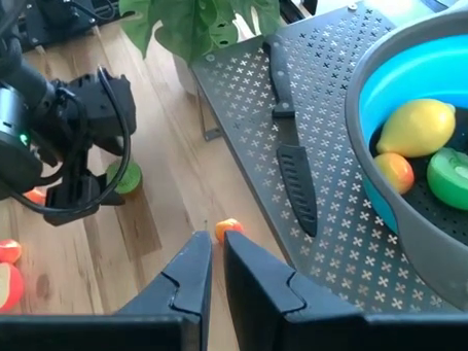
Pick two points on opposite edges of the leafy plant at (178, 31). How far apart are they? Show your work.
Real size ≈ 16.5 cm
Edges: (124, 31), (274, 31)
Size in pixels = 274 - 124 = 150 px
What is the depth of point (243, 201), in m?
0.422
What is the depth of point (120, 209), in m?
0.437
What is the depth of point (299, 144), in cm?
29.0
